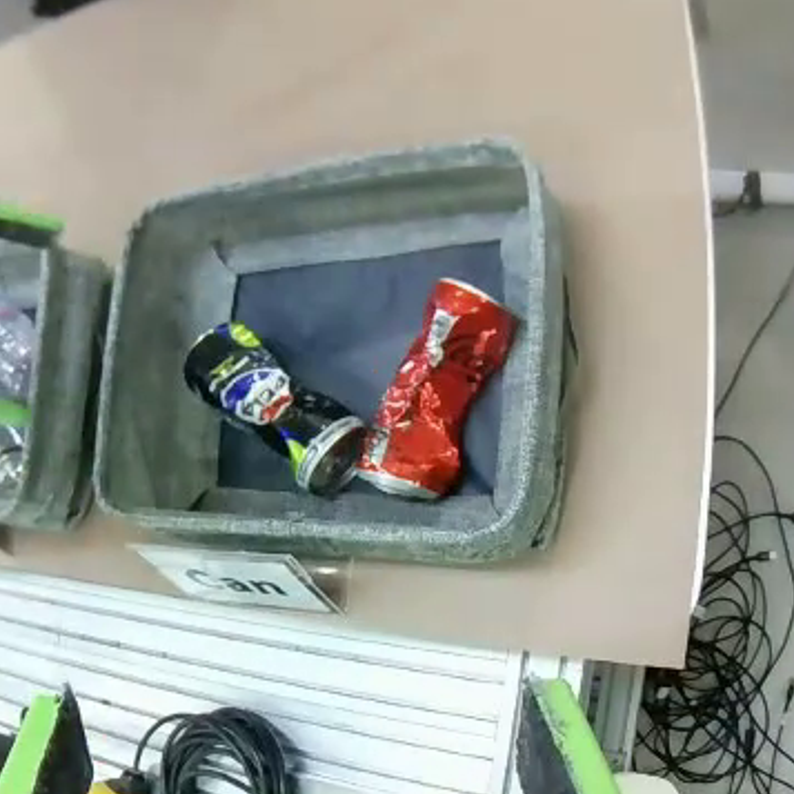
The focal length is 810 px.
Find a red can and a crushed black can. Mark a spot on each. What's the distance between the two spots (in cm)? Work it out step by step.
Red can: pixel (410, 459), depth ≈ 46.4 cm
Crushed black can: pixel (239, 379), depth ≈ 51.7 cm
Gap in the image plane ≈ 11.5 cm
Depth gap = 51.7 − 46.4 = 5.3 cm
Straight-line distance = √(gap in the image plane² + depth gap²) = √(11.5² + 5.3²) = 12.7 cm
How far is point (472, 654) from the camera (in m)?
0.60
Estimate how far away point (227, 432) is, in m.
0.57
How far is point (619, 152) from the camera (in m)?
0.45
